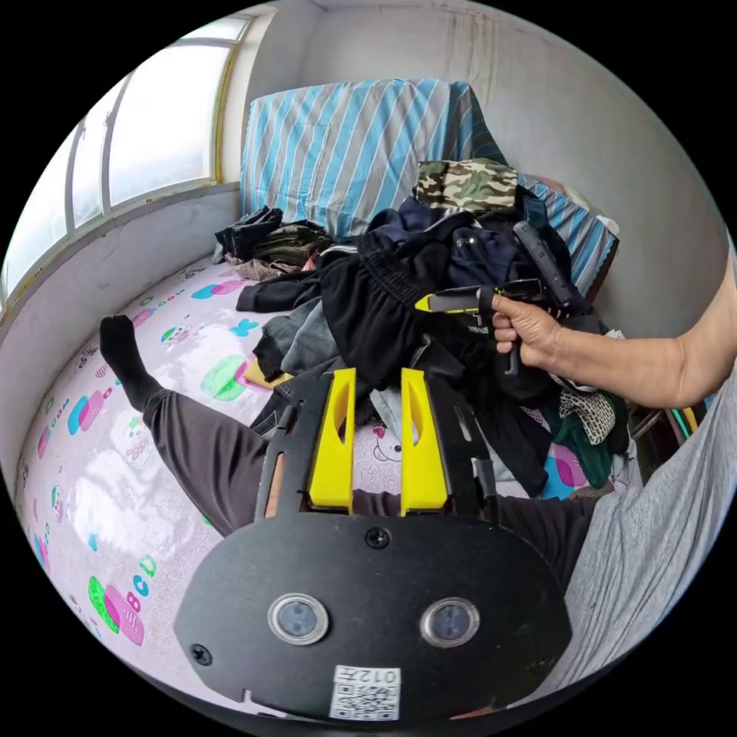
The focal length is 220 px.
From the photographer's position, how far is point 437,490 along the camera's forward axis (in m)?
0.065

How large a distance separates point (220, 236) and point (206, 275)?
0.850 ft

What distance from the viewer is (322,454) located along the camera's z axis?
7.6cm

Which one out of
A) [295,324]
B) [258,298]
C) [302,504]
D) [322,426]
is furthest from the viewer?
[258,298]

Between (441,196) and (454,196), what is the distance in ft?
0.236

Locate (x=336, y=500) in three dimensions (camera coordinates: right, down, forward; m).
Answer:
(-0.011, 0.040, 0.062)

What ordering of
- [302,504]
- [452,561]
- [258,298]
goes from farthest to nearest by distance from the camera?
[258,298] > [302,504] > [452,561]

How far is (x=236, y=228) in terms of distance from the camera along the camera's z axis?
0.845 m

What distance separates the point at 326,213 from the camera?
120.3cm

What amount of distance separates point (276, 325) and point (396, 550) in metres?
0.566

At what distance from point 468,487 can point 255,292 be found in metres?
0.923

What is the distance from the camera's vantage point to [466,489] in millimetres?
64

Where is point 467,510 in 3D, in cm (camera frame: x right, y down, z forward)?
(3.1, 4.3, 5.8)

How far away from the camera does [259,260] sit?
0.985 metres

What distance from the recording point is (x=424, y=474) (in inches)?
2.77

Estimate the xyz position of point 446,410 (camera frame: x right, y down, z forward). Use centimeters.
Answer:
(3.4, 1.6, 9.5)

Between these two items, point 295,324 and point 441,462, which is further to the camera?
point 295,324

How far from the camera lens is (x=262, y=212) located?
3.188ft

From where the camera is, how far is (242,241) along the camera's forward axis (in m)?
0.915

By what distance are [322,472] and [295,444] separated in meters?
0.016

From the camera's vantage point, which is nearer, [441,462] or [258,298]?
[441,462]

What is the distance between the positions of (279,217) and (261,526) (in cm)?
145.0

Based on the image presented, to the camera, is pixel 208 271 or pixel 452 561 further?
pixel 208 271
